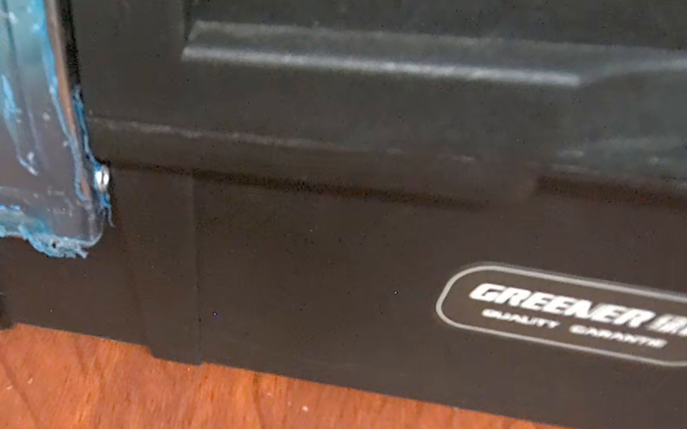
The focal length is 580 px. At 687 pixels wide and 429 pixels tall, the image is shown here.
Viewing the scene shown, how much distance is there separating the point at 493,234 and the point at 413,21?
0.151 feet

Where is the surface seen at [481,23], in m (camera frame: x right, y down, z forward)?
(0.019, -0.027, 0.103)

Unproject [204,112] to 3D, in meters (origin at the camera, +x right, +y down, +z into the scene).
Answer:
(-0.025, -0.017, 0.104)

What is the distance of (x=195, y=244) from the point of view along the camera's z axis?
0.136 metres

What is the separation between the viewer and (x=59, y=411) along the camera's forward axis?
16.7 cm

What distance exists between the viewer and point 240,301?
0.153 m

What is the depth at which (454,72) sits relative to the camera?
10.2cm

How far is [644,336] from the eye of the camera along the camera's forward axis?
0.151 metres

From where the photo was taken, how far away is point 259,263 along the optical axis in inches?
5.53

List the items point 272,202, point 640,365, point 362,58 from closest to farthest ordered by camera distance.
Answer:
point 362,58
point 272,202
point 640,365

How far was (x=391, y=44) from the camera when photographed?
0.335 ft

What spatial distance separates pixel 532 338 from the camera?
0.155 m

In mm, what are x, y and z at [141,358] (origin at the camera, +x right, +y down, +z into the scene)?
(-67, 45, 184)

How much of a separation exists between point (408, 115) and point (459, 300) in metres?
0.055

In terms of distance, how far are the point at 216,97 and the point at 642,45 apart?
2.52 inches

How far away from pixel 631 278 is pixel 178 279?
3.81 inches

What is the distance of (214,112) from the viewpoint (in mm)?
104

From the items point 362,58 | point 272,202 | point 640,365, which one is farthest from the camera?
point 640,365

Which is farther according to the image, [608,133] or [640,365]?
[640,365]

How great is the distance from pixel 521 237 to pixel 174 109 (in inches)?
2.83

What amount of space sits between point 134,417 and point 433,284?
0.098 metres

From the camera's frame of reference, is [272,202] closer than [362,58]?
No
